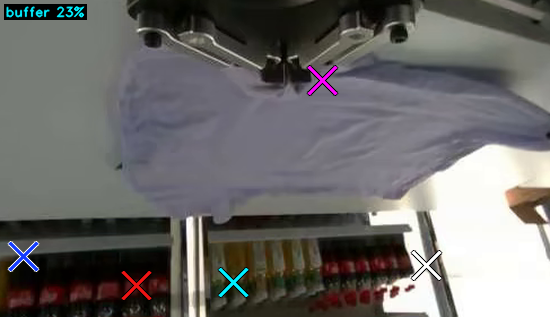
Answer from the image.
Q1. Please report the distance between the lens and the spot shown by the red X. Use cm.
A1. 115.8

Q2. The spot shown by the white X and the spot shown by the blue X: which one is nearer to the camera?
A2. spot shown by the blue X

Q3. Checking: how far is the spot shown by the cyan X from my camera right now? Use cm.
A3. 127.1

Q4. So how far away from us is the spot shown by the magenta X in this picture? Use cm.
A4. 39.3

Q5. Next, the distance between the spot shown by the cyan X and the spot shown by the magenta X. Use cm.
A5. 102.6

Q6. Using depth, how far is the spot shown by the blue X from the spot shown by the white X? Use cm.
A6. 210.4

